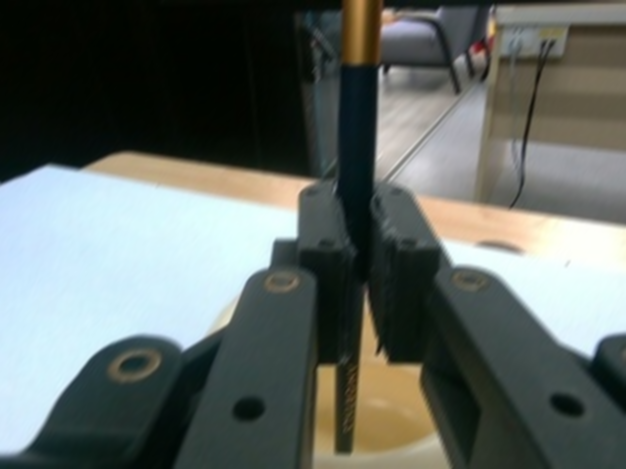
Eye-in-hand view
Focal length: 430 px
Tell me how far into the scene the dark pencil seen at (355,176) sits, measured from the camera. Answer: ~8.5 cm
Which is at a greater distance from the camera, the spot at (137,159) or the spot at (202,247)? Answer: the spot at (137,159)
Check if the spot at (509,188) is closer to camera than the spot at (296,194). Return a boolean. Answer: false
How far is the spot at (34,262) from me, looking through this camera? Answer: ~36.5 cm
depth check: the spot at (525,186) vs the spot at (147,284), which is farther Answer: the spot at (525,186)
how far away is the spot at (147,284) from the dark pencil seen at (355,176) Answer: ~27.8 cm
